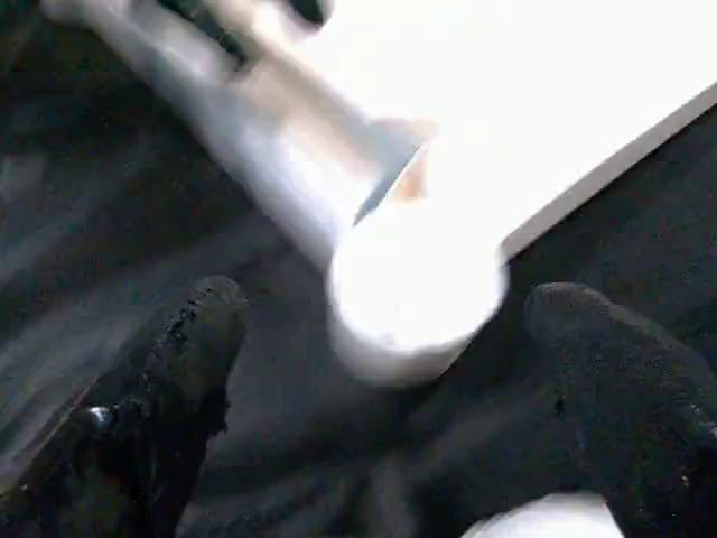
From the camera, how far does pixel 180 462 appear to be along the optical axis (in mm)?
71

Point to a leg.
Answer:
(408, 291)

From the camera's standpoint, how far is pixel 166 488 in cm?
6.7

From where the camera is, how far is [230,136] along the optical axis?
0.234 meters

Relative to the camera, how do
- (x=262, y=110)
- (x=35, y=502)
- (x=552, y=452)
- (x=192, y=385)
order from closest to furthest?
(x=35, y=502) → (x=192, y=385) → (x=552, y=452) → (x=262, y=110)

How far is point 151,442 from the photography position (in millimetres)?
64

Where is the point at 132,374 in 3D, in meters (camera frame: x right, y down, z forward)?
(-0.033, 0.015, 0.063)

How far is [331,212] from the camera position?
0.698 feet

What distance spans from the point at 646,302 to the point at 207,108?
0.244 m

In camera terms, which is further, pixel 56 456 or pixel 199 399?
pixel 199 399

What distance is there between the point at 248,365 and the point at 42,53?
0.806 ft

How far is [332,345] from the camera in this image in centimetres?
17.3

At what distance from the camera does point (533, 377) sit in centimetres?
17.4

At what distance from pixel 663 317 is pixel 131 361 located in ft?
0.711

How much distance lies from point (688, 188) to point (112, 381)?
0.969ft

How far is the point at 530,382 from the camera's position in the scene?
17.2cm

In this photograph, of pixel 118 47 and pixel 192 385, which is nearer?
pixel 192 385

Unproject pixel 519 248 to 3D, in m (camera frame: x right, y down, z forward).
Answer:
(0.076, -0.011, 0.210)
